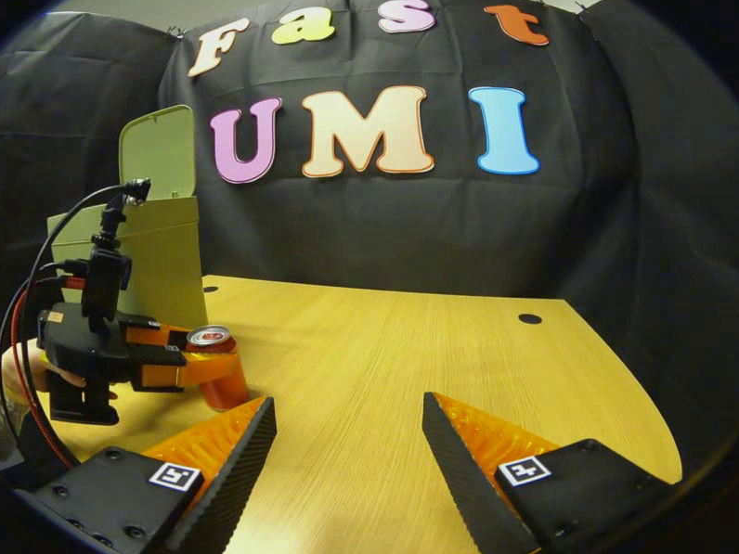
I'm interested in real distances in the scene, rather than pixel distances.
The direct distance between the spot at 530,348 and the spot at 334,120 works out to 77.9 cm.
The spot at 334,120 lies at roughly 74.1 cm from the camera.
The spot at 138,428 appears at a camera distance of 23.1 cm.
